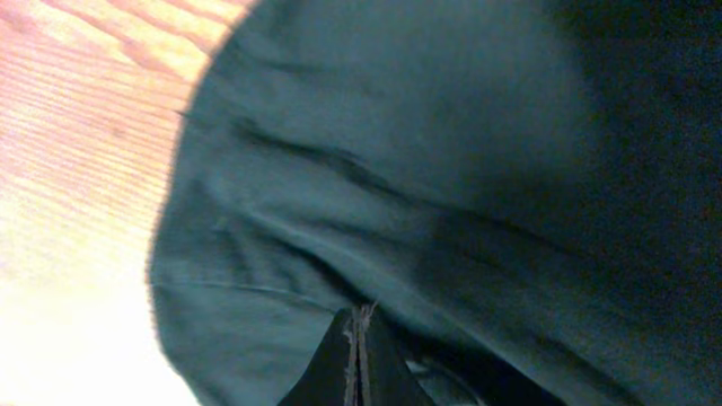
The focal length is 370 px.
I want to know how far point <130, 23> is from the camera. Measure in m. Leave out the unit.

0.190

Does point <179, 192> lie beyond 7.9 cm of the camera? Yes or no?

yes

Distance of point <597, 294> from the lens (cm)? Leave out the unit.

13.7

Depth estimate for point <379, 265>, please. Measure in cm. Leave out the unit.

15.3

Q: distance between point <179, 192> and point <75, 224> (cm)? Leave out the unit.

6.5

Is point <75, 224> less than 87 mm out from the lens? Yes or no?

no

